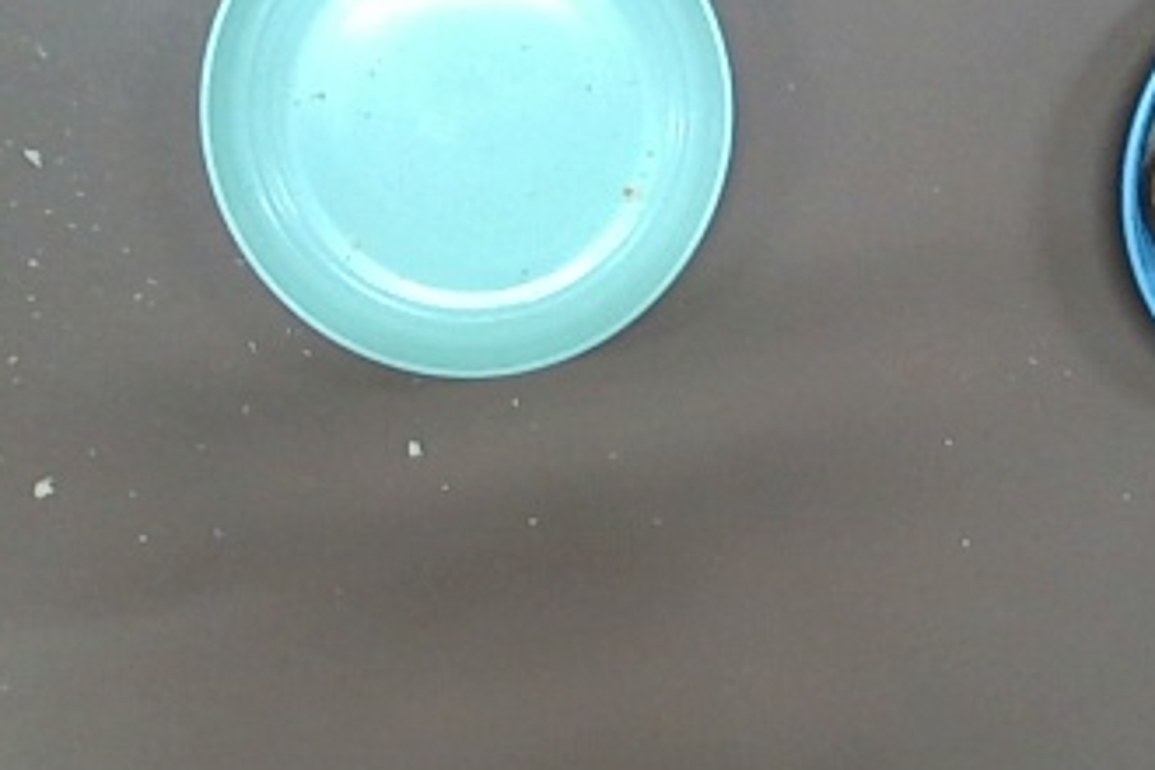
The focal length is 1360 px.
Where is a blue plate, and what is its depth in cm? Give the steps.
Pixel: (467, 110)
Opposite edges: (201, 110), (729, 110)
Apparent size = 729 − 201 = 528 px
True size ≈ 19.8 cm
Depth = focal length × true size ÷ apparent size = 1360 × 19.8 ÷ 528 = 51.0 cm
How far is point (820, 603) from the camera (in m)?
0.577
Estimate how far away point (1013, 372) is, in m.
0.563
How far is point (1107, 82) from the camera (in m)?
0.542
